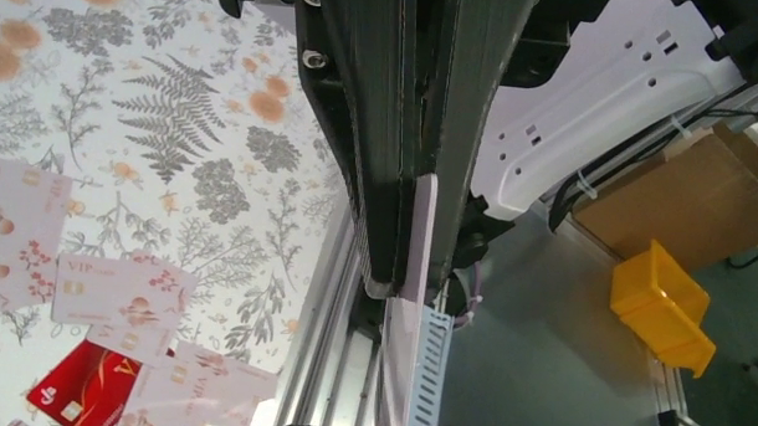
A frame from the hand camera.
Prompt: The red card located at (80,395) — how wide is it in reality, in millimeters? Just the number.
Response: 51

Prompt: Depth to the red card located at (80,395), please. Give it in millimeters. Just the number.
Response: 350

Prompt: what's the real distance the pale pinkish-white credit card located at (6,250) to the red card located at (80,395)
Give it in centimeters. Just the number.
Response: 11.3

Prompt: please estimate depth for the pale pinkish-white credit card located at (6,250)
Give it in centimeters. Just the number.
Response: 36.5

